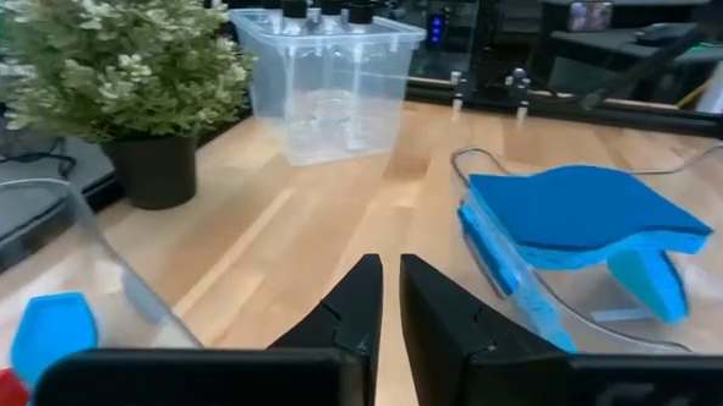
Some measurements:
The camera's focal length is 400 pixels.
From this vantage point, how far off is the point at <253, 127>?
=> 581 mm
the point at <25, 115> vs the point at <715, 116>, which is further away
=> The point at <715, 116>
I need to know: is the point at <82, 360> over 16 mm from the camera?
=> Yes
